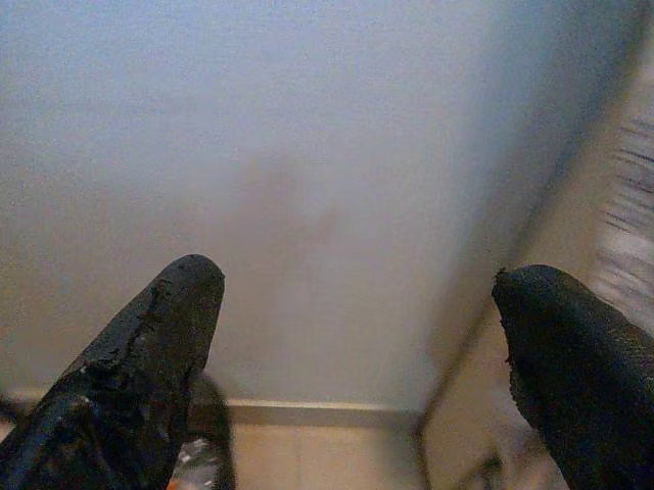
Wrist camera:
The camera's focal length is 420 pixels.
What distance is point 198,351 from the camera at?
A. 41 mm
B. 85 mm
=> B. 85 mm
Who's farther from the camera here, point 510,86 or point 390,253?
A. point 390,253
B. point 510,86
=> A. point 390,253
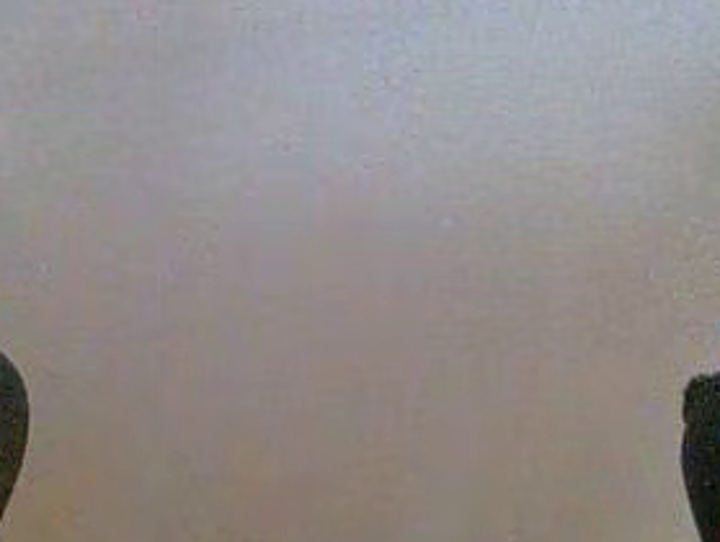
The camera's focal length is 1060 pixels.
What distance is point 620,215 from the camera at?
A. 491 mm
B. 1040 mm
=> A. 491 mm
Who's farther from the camera here, point 514,200 or point 94,58?
A. point 94,58
B. point 514,200
=> B. point 514,200
